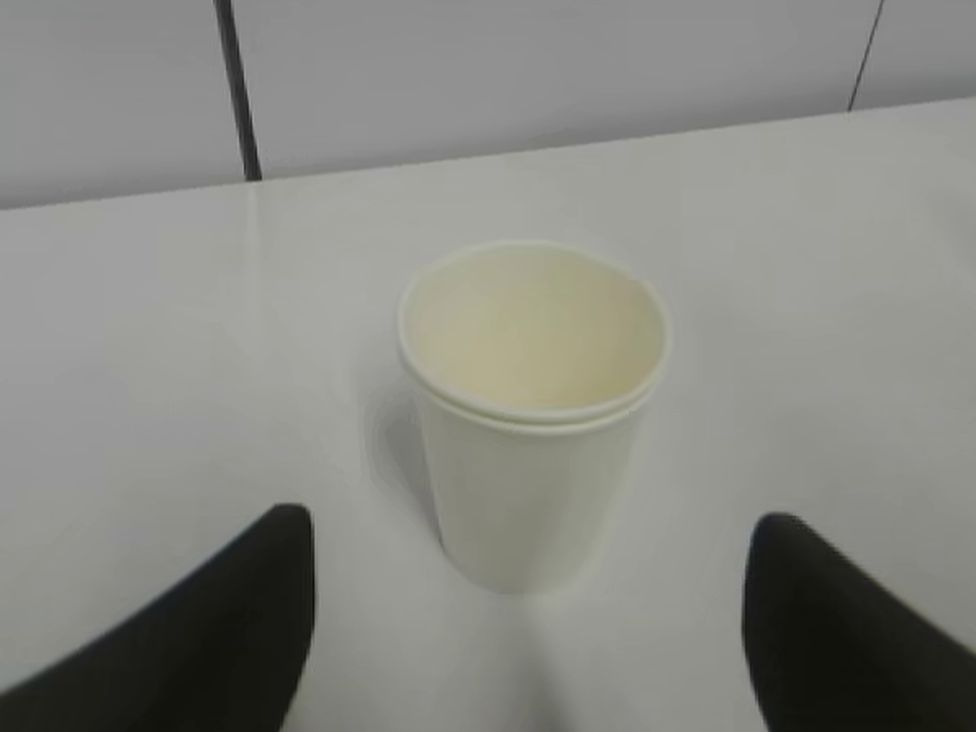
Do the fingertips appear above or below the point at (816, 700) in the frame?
Above.
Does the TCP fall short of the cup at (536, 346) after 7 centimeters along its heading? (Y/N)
Y.
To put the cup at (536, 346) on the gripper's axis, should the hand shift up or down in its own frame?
Down.
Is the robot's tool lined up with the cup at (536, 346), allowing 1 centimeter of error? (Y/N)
N.
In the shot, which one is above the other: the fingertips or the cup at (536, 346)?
The cup at (536, 346).
